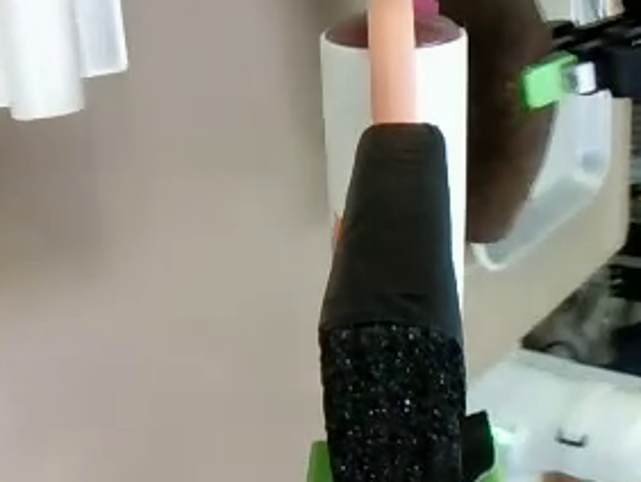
Question: Judge whether the spot at pixel (510,135) lies more than 700 millimeters away from the camera. Reply YES or NO.
Answer: NO

Question: Is the spot at pixel (408,401) out past 60 millimeters from the camera? Reply YES or NO.
Answer: YES

Question: Give me the direct distance from the spot at pixel (139,46) to the spot at pixel (510,135). [mm] Leave out the unit.
Answer: 201

Question: Guess how far the spot at pixel (139,46) is from the lens. [mm] Leave out the unit.
Answer: 394

Question: Is it the case that the spot at pixel (514,285) is closer to the camera than the spot at pixel (210,469)? Reply YES or NO.
Answer: NO

Question: Length of the straight line joining the spot at pixel (123,419) and the spot at pixel (514,285) in mm? Leave out the unit.
Answer: 441

Question: Which of the spot at pixel (123,419) or the spot at pixel (10,287) is the shorter distance from the camera?
Answer: spot at pixel (10,287)

